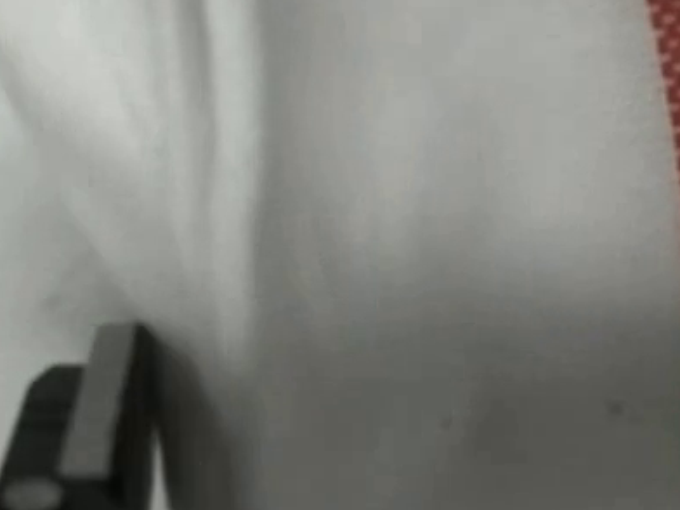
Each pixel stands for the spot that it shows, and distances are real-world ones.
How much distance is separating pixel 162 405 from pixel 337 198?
3.6cm

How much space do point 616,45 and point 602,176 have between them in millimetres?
17

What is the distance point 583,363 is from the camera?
0.17 metres

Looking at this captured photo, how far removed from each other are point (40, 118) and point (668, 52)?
79 mm

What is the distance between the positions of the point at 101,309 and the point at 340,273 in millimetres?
37

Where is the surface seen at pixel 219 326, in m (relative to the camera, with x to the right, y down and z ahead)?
(-0.015, 0.009, 0.160)

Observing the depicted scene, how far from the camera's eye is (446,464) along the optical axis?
176 mm

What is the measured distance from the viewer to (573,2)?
158 mm

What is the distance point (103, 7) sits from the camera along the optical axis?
15.3 cm

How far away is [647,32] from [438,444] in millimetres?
61

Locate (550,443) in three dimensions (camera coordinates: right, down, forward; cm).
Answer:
(2.9, 2.6, 17.7)

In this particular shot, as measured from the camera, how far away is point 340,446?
0.559 feet

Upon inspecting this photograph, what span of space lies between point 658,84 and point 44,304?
0.09m

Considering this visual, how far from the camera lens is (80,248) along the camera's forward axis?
0.571 ft

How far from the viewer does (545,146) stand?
0.16 m

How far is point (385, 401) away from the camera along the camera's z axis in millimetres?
171

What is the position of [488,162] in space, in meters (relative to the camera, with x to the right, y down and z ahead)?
(0.019, -0.012, 0.164)

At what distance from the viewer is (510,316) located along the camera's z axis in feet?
0.56
